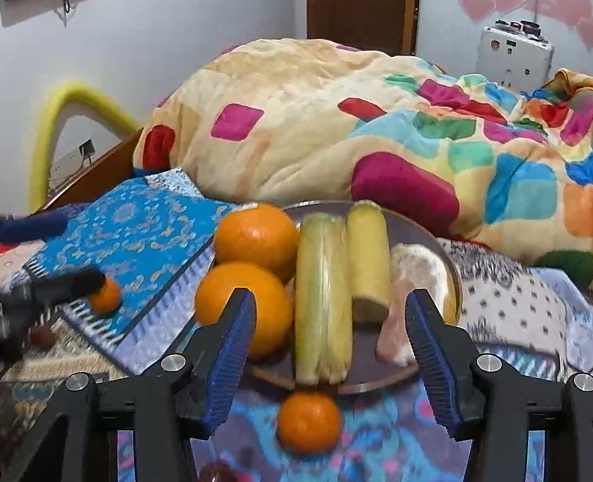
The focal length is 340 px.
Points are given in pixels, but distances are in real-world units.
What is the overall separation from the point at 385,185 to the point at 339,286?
0.850 feet

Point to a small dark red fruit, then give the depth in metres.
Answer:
(215, 478), 0.154 metres

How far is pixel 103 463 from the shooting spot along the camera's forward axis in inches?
2.17

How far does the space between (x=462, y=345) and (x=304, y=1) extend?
2.917 meters

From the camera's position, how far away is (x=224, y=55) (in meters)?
0.738

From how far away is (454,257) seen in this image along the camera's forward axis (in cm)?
29.4

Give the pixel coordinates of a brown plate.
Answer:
[434,252]

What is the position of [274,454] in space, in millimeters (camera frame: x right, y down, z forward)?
(-16, 128, 175)

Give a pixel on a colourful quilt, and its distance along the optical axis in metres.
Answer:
(448,147), 0.508 metres

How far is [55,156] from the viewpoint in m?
1.054

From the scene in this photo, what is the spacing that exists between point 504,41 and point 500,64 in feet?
0.390

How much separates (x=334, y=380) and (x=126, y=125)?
4.885 ft

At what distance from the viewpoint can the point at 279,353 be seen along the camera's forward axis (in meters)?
0.213

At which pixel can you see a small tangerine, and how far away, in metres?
[309, 420], 0.166 metres

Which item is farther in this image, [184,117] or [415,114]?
[184,117]

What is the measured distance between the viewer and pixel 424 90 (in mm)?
774

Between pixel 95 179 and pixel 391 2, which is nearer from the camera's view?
pixel 95 179

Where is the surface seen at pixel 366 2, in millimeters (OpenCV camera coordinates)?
(493, -1778, 2054)

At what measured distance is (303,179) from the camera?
0.488 meters

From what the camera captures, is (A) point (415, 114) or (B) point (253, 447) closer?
(B) point (253, 447)

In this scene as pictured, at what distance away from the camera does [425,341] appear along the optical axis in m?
0.092
